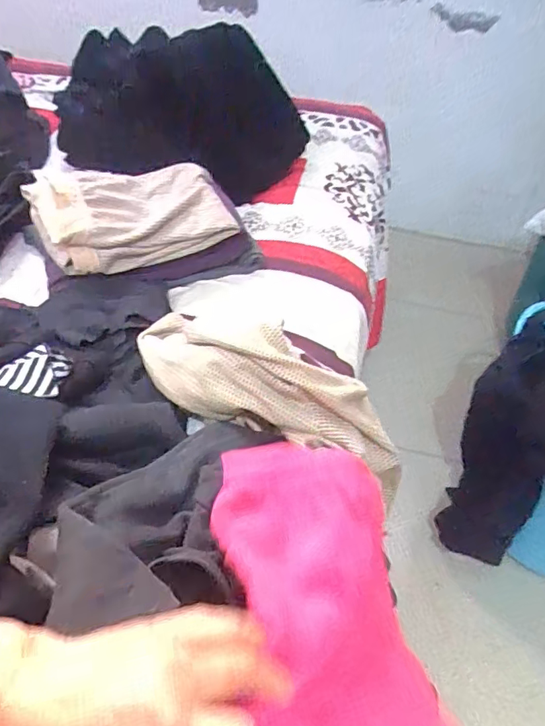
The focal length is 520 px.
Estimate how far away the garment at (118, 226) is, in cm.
81.8
